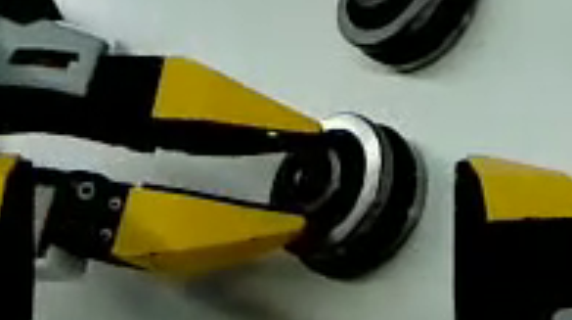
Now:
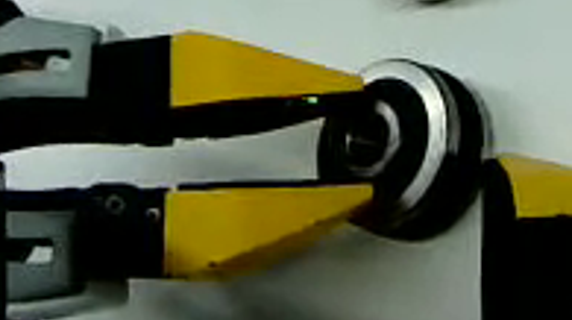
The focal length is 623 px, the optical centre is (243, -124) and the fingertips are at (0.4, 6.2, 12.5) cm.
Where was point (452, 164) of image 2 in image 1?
[379, 213]
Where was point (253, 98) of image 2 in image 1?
[221, 122]
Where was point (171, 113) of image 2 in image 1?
[152, 122]
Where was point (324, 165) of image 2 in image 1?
[275, 193]
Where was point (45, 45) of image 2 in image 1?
[60, 47]
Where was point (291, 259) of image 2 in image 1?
[229, 267]
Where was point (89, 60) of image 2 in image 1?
[93, 66]
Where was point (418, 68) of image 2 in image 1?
[367, 125]
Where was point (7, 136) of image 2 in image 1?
[15, 119]
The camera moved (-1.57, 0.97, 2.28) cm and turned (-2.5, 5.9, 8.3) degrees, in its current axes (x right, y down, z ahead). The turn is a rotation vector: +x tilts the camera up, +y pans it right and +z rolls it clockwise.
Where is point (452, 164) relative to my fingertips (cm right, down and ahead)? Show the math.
Match in image 1: (379, 213)
Lens distortion: large, but it mostly cancels out here
With the camera's turn undone = (379, 213) rotated by (2.5, -5.9, -8.3) degrees = (354, 155)
Shift in x = 354 - 452 = -98 px
Pixels from centre = 354 - 243 = 111 px
Depth = (focal length * move right - pixels from centre * move ahead) / shift = (623 * (-1.57) - 111 * 2.28) / (-98) = (-978.11 - 253.08) / (-98) = -1231.19 / (-98) = 12.6 cm
Right of the camera: about 4.8 cm
Down from the camera: about 6.6 cm
From the fingertips = (right, down, depth) - fingertips = (4.8, 6.6, 12.6) - (0.4, 6.2, 12.5) = (4.4, 0.4, 0.1) cm
Would the fingertips close on that exact spot? maybe
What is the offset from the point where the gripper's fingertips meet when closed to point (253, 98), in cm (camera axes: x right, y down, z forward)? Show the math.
Match in image 1: (221, 122)
Lens distortion: large, but it mostly cancels out here
With the camera's turn undone = (221, 122) rotated by (2.5, -5.9, -8.3) degrees = (191, 98)
Shift in x = 191 - 253 = -62 px
Pixels from centre = 191 - 243 = -52 px
Depth = (focal length * move right - pixels from centre * move ahead) / shift = (623 * (-1.57) - (-52) * 2.28) / (-62) = (-978.11 - (-118.56)) / (-62) = -859.55 / (-62) = 13.9 cm
Right of the camera: about 0.2 cm
Down from the camera: about 5.2 cm
From the fingertips = (right, down, depth) - fingertips = (0.2, 5.2, 13.9) - (0.4, 6.2, 12.5) = (-0.2, -1.0, 1.4) cm
Would the fingertips close on that exact spot? maybe
